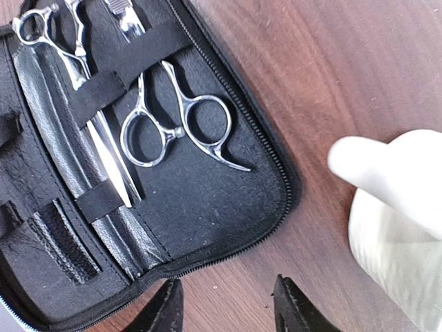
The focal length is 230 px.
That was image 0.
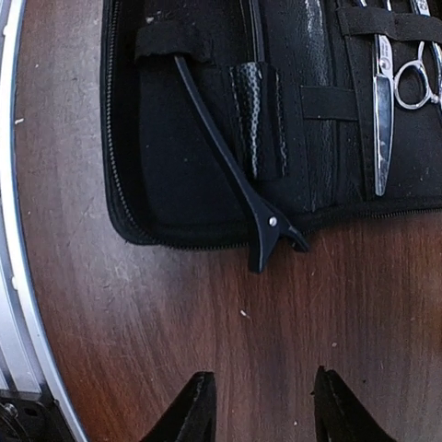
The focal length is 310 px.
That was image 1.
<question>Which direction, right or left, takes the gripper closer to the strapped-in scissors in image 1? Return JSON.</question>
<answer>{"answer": "right"}</answer>
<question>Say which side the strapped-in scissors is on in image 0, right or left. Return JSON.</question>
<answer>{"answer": "left"}</answer>
